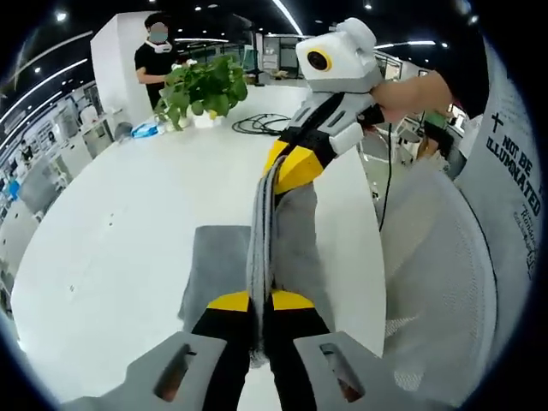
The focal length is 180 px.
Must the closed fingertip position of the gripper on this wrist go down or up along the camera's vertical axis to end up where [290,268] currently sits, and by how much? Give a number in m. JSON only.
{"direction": "down", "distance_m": 0.040}

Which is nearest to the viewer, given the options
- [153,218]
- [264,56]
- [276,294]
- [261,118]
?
[276,294]

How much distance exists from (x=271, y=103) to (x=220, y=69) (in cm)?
49.0

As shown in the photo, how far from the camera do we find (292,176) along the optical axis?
0.480 ft

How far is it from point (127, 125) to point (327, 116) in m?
1.007

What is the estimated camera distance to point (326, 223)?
33.3 centimetres

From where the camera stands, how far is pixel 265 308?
9.2 centimetres

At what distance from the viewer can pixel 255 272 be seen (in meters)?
0.104

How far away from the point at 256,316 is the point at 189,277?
0.207m

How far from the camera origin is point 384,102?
141 mm

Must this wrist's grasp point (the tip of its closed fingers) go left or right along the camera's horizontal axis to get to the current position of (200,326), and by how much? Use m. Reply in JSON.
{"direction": "left", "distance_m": 0.026}

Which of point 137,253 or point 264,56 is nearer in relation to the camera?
point 137,253

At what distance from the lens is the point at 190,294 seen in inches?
9.19

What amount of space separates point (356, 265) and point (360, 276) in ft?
0.067

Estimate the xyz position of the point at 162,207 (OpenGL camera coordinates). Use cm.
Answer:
(-23.4, 0.2, -36.0)

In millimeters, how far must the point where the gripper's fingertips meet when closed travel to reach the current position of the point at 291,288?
142

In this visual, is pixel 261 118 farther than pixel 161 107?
Yes

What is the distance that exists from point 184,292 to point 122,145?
0.830m

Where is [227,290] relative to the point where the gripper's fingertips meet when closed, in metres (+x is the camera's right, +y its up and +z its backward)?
(-0.055, -0.070, -0.118)

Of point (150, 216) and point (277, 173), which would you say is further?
point (150, 216)

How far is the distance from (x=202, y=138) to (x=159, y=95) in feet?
3.377

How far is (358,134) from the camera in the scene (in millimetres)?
132

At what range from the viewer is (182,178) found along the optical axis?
431mm

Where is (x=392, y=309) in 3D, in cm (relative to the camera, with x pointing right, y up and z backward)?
(21.1, -16.9, -21.2)

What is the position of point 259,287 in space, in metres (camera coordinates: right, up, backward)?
(-0.004, -0.046, -0.098)

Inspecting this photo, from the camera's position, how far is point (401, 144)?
2.227 m

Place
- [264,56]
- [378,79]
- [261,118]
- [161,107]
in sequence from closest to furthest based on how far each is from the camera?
[378,79] → [161,107] → [261,118] → [264,56]
